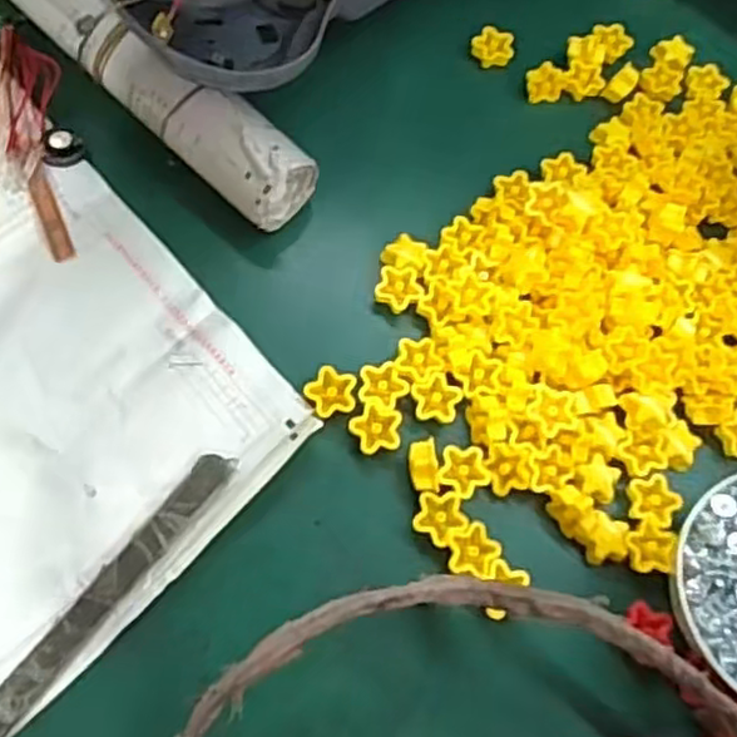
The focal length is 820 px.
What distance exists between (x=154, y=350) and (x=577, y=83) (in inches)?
12.33

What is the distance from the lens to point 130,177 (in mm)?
473

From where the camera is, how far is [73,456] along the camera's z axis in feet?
1.362

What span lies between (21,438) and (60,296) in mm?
79

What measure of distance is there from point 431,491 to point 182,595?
13.1 centimetres

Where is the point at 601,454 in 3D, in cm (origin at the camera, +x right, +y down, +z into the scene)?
(12.0, 4.4, 43.5)

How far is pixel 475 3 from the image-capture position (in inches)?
21.53

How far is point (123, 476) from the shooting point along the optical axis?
0.416m

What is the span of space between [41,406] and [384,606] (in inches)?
7.90

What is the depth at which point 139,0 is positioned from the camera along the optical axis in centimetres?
40.7

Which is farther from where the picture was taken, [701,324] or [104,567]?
[701,324]

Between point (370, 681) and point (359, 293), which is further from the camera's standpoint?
point (359, 293)

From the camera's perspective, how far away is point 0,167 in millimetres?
460

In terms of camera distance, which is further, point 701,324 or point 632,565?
point 701,324

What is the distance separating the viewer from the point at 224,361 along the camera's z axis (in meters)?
0.439

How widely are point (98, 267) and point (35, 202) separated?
0.054m

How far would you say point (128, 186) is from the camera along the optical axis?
47.1 cm

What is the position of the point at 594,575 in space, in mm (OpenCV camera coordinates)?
(114, 104, 428)

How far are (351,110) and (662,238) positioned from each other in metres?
0.202

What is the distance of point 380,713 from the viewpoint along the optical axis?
1.292ft

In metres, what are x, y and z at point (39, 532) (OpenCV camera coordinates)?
(-0.159, 0.078, 0.402)
